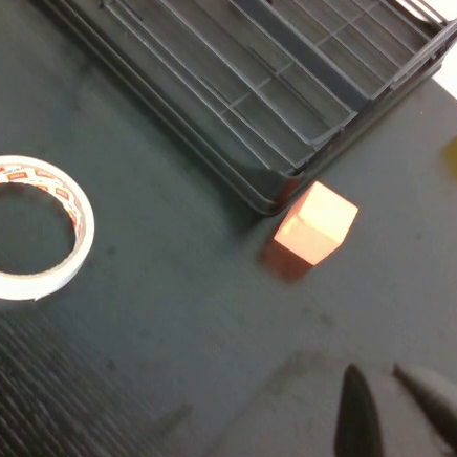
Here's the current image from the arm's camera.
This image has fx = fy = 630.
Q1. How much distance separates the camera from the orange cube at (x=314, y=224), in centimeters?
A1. 43.7 centimeters

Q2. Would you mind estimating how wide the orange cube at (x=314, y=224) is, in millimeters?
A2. 41 millimeters

